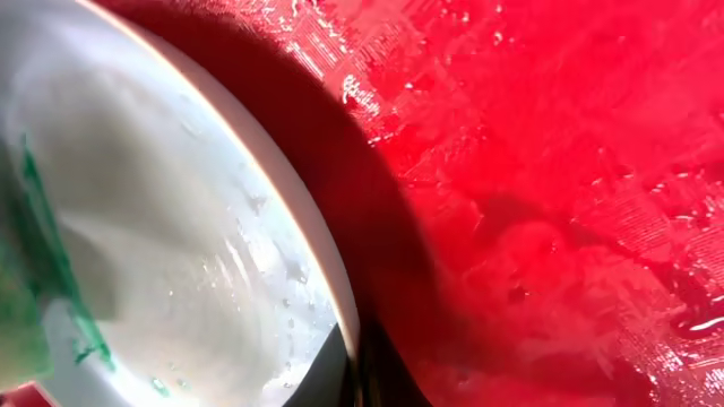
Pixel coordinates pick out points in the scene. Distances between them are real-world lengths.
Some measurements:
point [215, 34] → point [257, 67] length ... 1.3 cm
range to point [313, 351] ... 10.2 cm
farther item, point [257, 67] vs point [703, 152] ... point [257, 67]
distance from point [122, 80] to point [41, 352] ... 12.3 cm
point [41, 352] vs point [122, 80] depth delta ... 5.0 cm
point [282, 196] depth value ... 8.4 cm
viewer distance to point [215, 34] ... 8.4 cm
